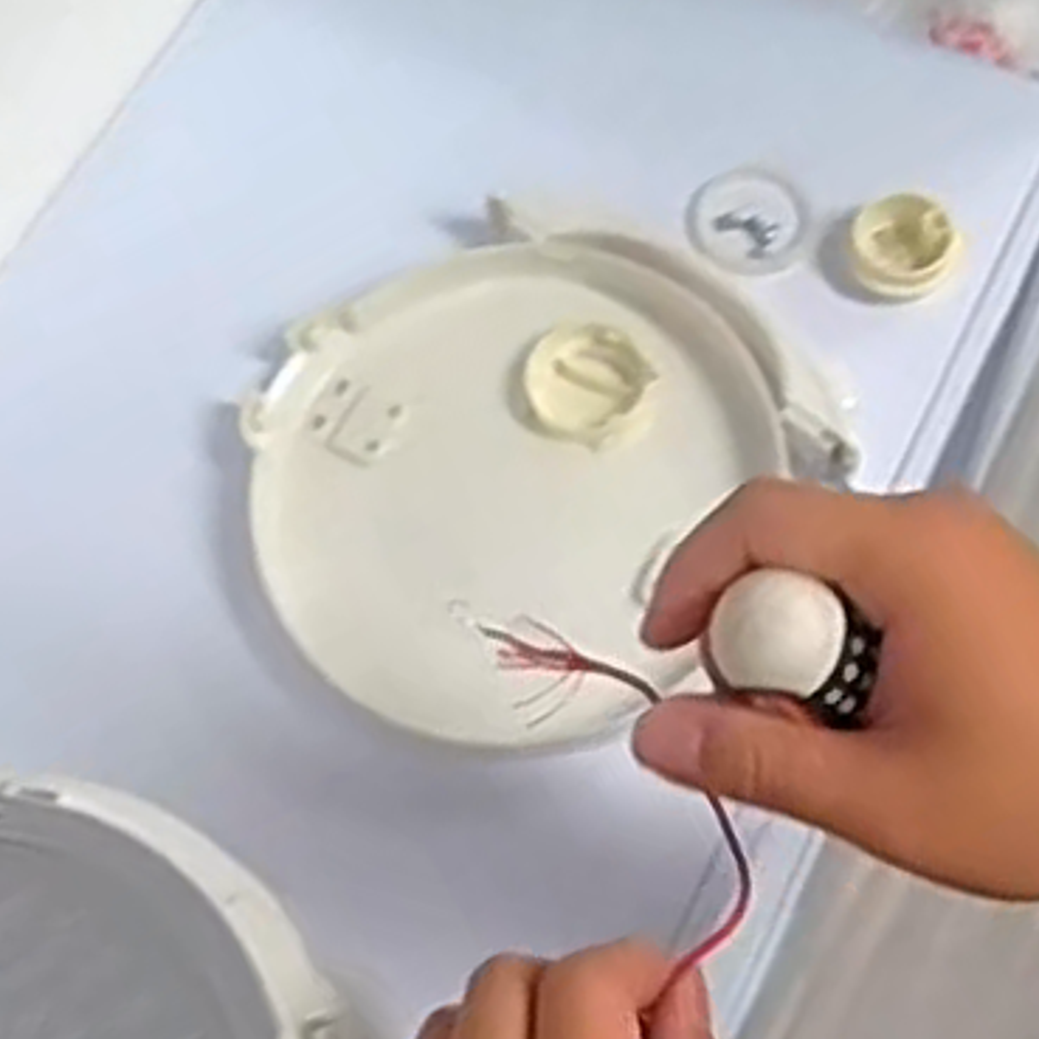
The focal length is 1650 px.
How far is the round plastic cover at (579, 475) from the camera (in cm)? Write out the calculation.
Edge pixels: (685, 248), (340, 698)
Actual size: about 22.2 cm
Size in pixels = sqrt((685 - 340)^2 + (698 - 248)^2) = 567 px
Depth = focal length * actual size / size in pixels = 1650 * 22.2 / 567 = 64.6 cm
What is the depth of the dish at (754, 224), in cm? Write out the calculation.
Edge pixels: (685, 224), (808, 224)
Actual size: about 5.3 cm
Size in pixels = 808 - 685 = 123 px
Depth = focal length * actual size / size in pixels = 1650 * 5.3 / 123 = 71.1 cm
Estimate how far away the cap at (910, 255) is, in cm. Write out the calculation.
Edge pixels: (844, 248), (961, 248)
Actual size: about 4.9 cm
Size in pixels = 961 - 844 = 117 px
Depth = focal length * actual size / size in pixels = 1650 * 4.9 / 117 = 69.1 cm
